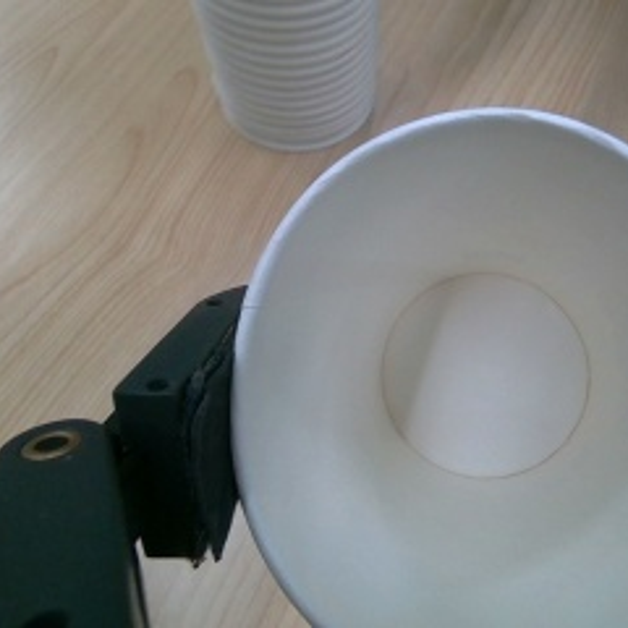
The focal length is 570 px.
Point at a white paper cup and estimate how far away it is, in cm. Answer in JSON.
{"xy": [291, 48], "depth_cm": 20.4}
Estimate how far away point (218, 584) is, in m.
0.18
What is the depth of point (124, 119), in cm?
25.5
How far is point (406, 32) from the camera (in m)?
0.29
